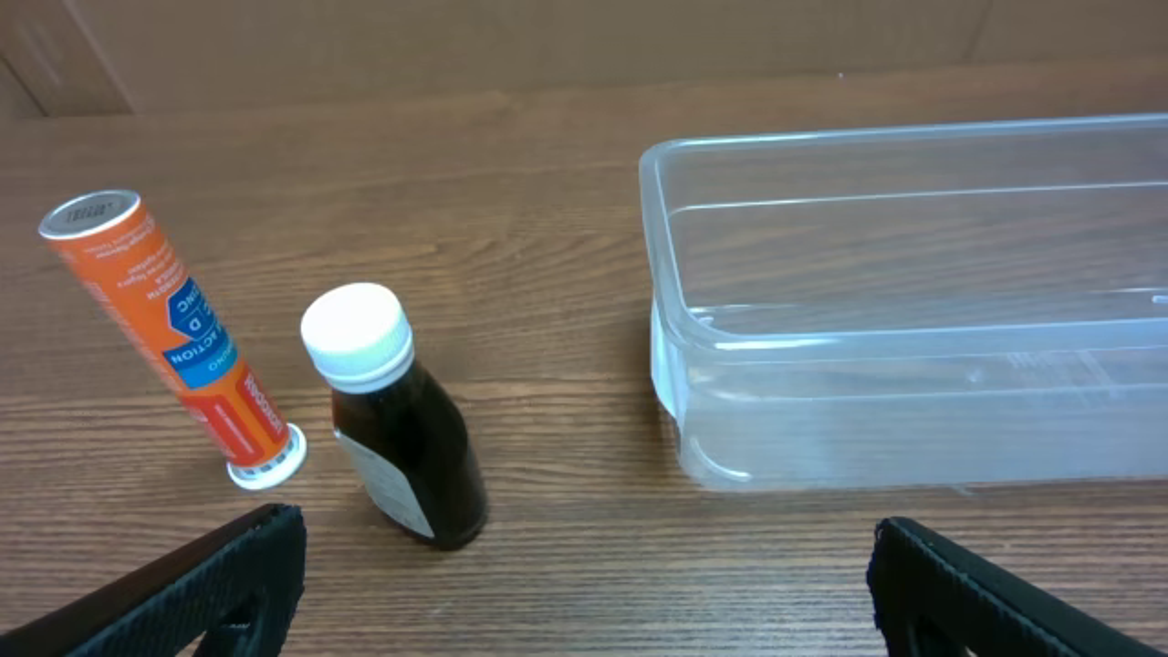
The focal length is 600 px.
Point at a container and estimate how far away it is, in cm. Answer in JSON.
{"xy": [909, 272], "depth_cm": 32.1}
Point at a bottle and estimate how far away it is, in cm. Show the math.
Pixel: (398, 422)
Edge pixels: (344, 447), (444, 391)
Apparent size = √((444 - 344)² + (447 - 391)²) = 115 px
Actual size ≈ 3.8 cm
Distance = focal length × actual size / apparent size = 600 × 3.8 / 115 = 19.8 cm
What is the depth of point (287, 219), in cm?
42.4
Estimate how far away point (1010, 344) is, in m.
0.179
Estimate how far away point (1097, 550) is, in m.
0.225
